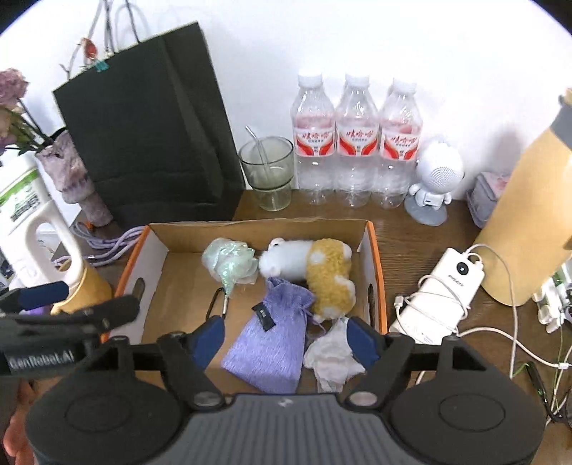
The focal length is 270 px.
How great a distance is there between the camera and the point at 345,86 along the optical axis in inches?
12.25

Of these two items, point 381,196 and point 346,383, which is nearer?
point 346,383

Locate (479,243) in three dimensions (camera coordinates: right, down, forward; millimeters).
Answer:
(289, -21, 323)

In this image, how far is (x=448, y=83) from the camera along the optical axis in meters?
0.269

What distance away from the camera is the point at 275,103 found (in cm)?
35.7

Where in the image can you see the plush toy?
(322, 272)

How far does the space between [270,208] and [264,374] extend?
0.273 meters

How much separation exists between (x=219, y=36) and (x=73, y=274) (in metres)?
0.407

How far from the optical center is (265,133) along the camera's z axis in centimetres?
40.7

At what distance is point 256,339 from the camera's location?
317mm

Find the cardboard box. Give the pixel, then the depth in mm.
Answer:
[371, 243], 309 mm

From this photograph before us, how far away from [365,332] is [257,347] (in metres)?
0.229

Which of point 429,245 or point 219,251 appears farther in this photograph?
point 429,245

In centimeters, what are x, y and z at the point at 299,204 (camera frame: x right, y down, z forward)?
(2.1, -9.4, 46.1)

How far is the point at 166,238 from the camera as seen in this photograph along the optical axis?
15.44 inches

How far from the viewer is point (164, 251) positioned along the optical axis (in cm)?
40.6

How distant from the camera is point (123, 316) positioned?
0.445 feet

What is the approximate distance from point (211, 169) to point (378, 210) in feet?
0.919

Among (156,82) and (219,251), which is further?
(219,251)
